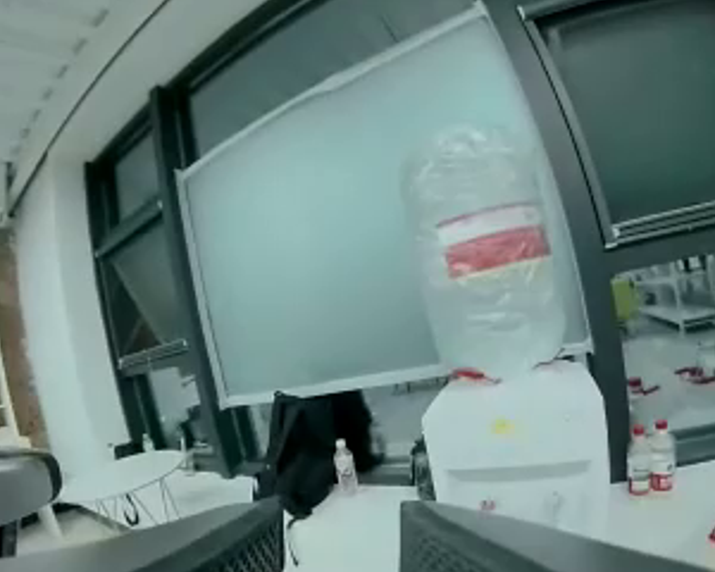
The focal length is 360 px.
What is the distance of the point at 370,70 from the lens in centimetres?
143.9

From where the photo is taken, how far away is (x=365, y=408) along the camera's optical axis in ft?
5.112

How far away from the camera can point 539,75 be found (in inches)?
40.93

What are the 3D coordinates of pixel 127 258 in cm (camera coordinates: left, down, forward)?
(157.0, -21.4, 219.8)

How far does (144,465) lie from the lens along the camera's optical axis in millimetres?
1231

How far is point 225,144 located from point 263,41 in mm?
620

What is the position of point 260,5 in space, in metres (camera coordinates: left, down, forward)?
(0.494, -1.535, 1.675)

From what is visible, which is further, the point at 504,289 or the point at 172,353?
the point at 172,353

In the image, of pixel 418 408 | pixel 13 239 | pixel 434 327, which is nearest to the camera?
pixel 434 327

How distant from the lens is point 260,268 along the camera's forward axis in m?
1.708

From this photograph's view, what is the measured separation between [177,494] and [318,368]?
3.427ft

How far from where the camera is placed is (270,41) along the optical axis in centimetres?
173.7

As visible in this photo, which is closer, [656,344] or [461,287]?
[461,287]

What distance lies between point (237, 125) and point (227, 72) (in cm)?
37.9

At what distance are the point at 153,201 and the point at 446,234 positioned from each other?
198.0 cm

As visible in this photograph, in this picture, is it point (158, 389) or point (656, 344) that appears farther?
point (158, 389)

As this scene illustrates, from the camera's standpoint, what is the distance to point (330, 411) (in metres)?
1.483

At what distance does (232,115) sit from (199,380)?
146.9 cm

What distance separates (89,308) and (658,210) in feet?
10.282

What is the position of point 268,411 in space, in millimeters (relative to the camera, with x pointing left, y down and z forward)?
(470, 661, 1791)

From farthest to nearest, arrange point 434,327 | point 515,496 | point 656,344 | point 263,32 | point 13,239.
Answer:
point 13,239, point 263,32, point 656,344, point 434,327, point 515,496

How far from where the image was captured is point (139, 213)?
204.0cm

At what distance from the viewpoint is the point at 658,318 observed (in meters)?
1.082
